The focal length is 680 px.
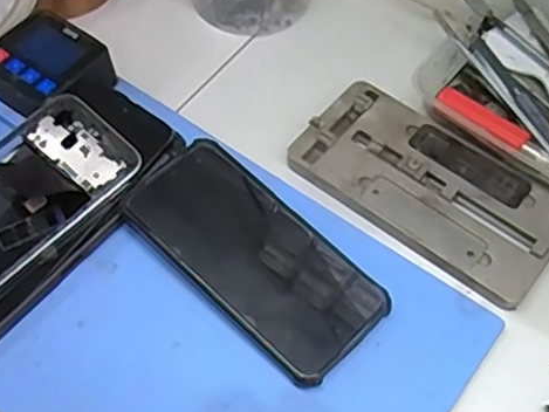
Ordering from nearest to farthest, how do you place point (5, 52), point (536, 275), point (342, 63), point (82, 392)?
point (82, 392) < point (536, 275) < point (5, 52) < point (342, 63)

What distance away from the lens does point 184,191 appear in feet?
1.40

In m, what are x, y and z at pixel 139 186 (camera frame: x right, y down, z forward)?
(-0.084, -0.012, 0.428)

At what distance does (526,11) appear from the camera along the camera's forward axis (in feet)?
1.64

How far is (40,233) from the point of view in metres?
0.41

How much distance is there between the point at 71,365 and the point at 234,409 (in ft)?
0.32

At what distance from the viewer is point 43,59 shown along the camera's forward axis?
0.47 meters

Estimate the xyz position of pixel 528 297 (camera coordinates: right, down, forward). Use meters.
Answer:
(0.160, 0.058, 0.424)

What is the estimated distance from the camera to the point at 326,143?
0.47 metres

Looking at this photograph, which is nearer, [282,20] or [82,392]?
[82,392]

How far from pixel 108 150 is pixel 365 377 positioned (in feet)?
0.69

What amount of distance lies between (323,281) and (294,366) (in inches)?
2.23

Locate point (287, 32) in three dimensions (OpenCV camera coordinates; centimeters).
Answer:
(1.0, -13.5, 54.6)

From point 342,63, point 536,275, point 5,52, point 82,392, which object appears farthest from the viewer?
point 342,63

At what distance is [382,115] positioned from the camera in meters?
0.48

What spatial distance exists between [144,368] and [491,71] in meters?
0.31

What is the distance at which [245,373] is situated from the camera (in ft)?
1.26

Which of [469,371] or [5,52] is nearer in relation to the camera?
[469,371]

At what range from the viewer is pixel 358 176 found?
0.46 m

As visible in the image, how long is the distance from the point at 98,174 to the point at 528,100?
0.29 metres

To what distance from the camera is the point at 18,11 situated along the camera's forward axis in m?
0.50

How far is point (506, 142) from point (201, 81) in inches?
8.79

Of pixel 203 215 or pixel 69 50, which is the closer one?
pixel 203 215
